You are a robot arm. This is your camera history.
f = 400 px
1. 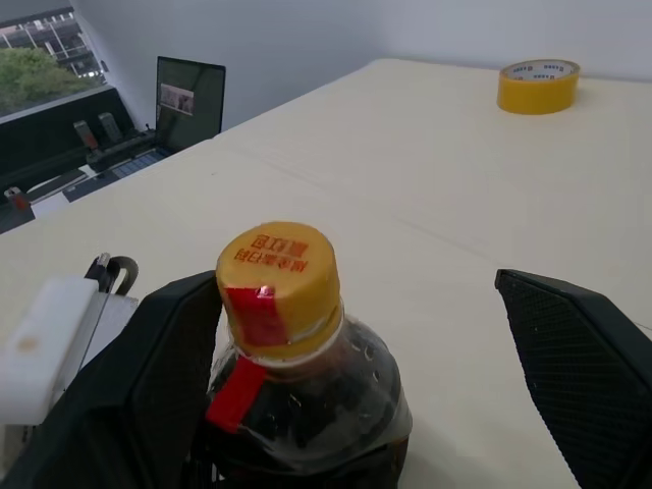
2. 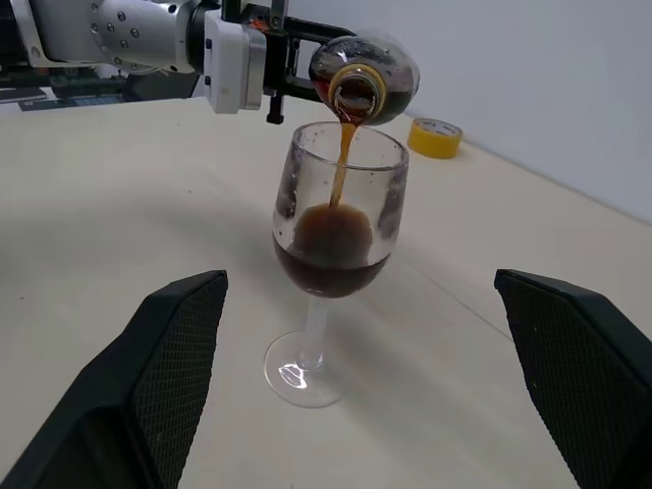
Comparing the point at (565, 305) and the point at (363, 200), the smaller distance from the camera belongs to the point at (565, 305).
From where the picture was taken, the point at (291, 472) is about 9 inches away.
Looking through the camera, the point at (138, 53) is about 11 inches away.
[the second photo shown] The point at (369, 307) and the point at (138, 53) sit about 11 inches from each other.
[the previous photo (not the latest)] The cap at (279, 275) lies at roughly 4 inches from the camera.
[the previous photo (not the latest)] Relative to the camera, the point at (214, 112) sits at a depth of 34 inches.
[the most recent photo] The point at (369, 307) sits 14 inches from the camera.
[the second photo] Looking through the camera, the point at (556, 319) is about 3 inches away.
